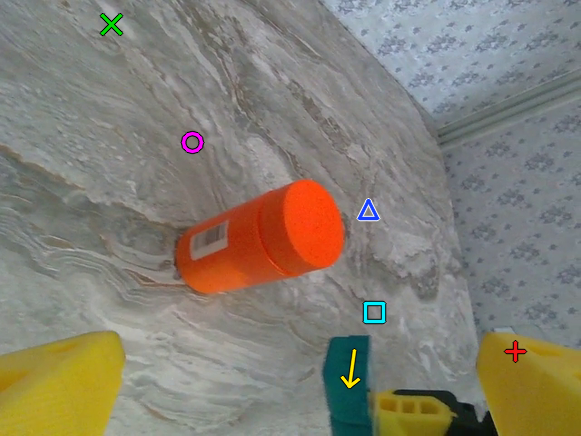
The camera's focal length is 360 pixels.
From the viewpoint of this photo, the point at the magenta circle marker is 29 cm away.
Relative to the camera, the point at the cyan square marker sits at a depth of 42 cm.
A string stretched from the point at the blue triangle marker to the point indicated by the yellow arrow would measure 32 cm.
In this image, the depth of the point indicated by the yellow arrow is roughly 17 cm.
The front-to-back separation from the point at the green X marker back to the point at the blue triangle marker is 21 cm.
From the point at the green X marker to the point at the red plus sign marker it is 31 cm.
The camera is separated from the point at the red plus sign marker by 8 cm.
